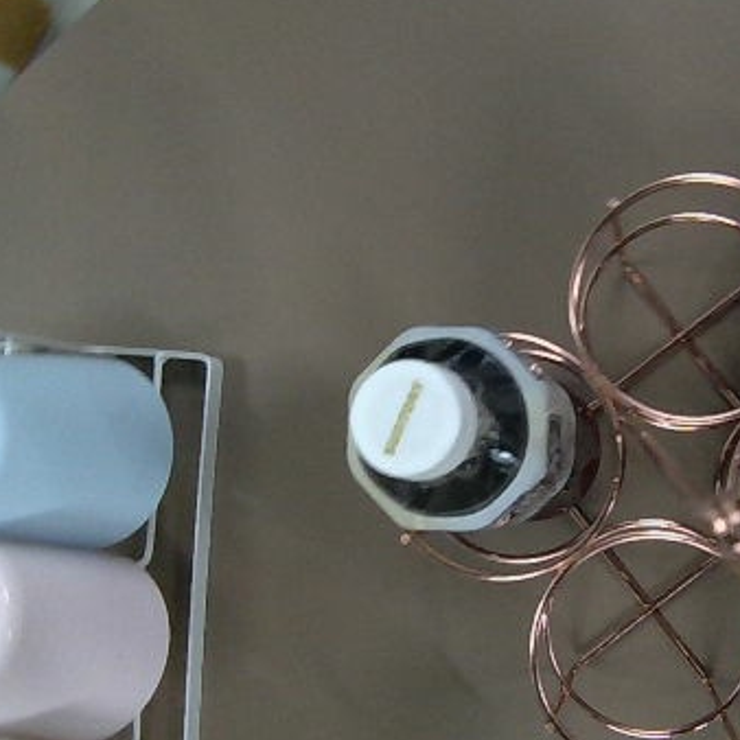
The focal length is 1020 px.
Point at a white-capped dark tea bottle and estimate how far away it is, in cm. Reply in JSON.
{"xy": [465, 441], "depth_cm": 29.2}
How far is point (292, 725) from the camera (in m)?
0.47
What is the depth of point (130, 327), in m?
0.47
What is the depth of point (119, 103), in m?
0.49
